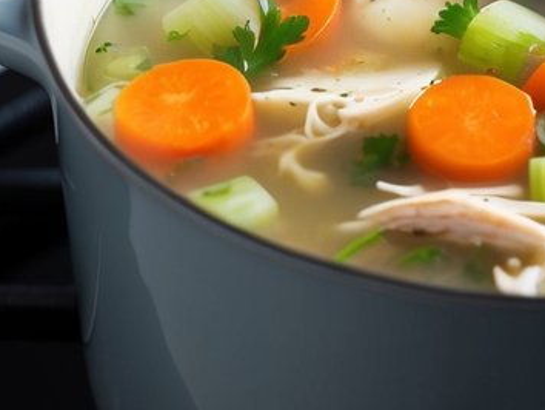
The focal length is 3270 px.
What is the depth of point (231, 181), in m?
0.745
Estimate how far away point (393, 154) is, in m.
0.752
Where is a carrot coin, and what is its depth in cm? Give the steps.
Location: (183, 111)
Endpoints: (114, 122), (251, 99)
Apparent size = √((251 − 114)² + (122 − 99)²) = 139 px
Real size ≈ 3.2 cm
Distance from the camera = focal length × real size / apparent size = 3270 × 3.2 / 139 = 75.3 cm
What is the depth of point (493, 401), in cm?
65.0
